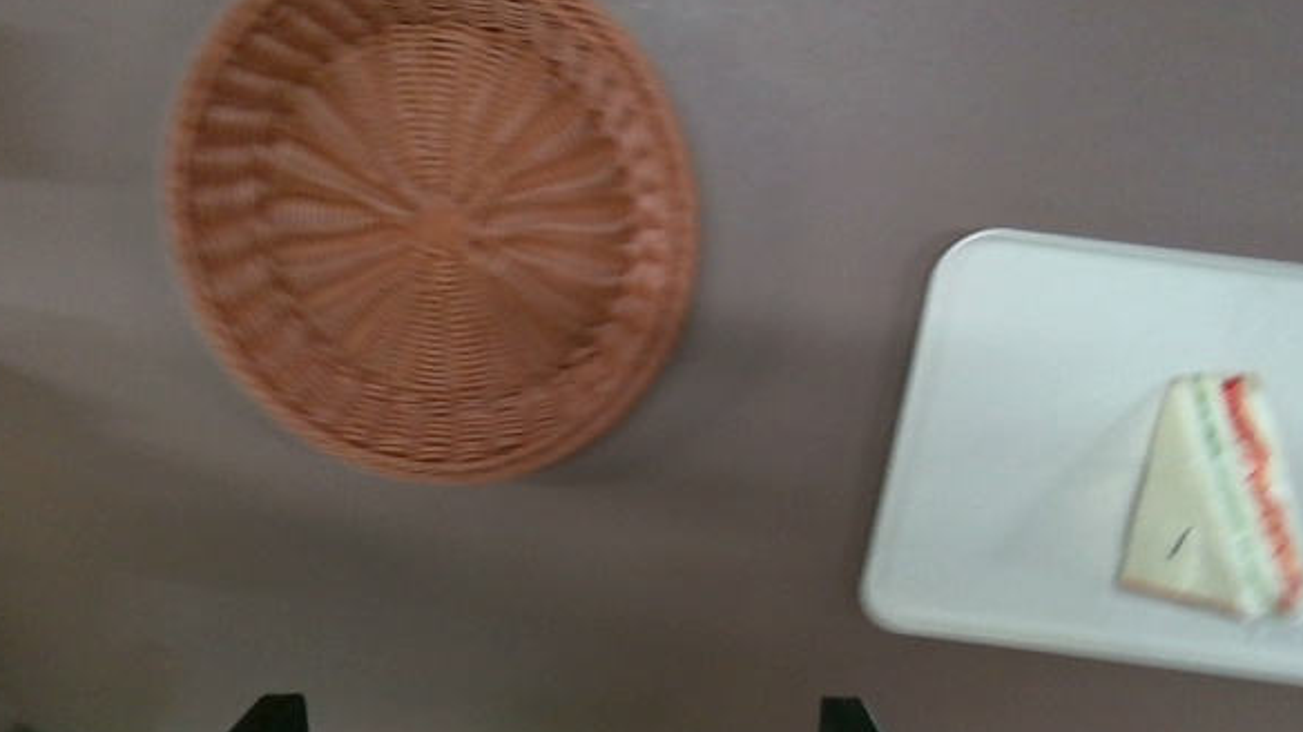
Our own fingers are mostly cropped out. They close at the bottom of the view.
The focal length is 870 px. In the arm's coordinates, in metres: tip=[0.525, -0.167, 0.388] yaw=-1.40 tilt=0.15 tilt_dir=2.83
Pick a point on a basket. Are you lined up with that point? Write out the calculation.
Basket: pixel (433, 208)
Where the gripper would land: (651, 347)
Error right in the image: about -0.129 m
Error up in the image: about 0.075 m
Image right, in the arm's axes = (cos(yaw), sin(yaw)) = (cos(-1.40), sin(-1.40)) = (0.170, -0.985)
Image up, in the arm's axes = (-sin(yaw), cos(yaw)) = (0.985, 0.170)
Move = error right * image right + error up * image up = -0.129 * (0.170, -0.985) + 0.075 * (0.985, 0.170) = (0.052, 0.140) m
New position = tip + move = (0.525, -0.167) + (0.052, 0.140) = (0.577, -0.027) m
Distance to move = sqrt(0.052^2 + 0.140^2) = 0.149 m
Lined up (within 0.02 m)? 0.149 >= 0.02, so no
